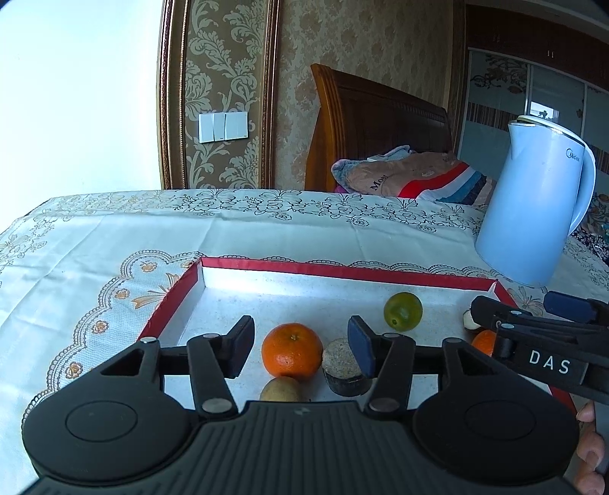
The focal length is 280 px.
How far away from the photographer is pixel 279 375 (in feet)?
0.59

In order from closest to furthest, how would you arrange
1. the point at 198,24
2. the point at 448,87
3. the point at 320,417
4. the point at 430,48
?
1. the point at 320,417
2. the point at 198,24
3. the point at 430,48
4. the point at 448,87

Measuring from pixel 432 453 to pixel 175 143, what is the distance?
0.85m

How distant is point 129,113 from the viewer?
607 mm

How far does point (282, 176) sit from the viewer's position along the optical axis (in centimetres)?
113.8

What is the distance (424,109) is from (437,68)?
62.0cm

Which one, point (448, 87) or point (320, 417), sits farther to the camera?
point (448, 87)

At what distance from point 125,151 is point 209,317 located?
0.67 m

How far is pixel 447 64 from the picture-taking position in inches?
77.90

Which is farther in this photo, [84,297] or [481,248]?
[481,248]

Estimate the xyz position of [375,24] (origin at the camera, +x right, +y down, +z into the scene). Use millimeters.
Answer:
(402, -1246, 1146)

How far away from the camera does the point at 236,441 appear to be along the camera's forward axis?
0.156 feet

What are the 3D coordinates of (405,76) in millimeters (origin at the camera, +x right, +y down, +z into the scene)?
(695, -1176, 1543)

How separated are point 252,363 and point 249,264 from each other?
0.10 m

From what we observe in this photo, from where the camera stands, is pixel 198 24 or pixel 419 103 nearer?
pixel 198 24

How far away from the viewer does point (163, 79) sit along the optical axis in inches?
23.41

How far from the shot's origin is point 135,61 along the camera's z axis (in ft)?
1.77

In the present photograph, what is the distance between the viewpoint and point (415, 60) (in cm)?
156.4

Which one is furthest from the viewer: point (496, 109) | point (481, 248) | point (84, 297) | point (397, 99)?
point (496, 109)

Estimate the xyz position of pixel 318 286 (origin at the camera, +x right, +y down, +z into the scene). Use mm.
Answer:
(16, 32, 269)

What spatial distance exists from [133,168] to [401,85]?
166.3 centimetres

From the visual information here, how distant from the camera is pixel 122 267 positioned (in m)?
0.29

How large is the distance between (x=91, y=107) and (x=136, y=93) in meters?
0.13
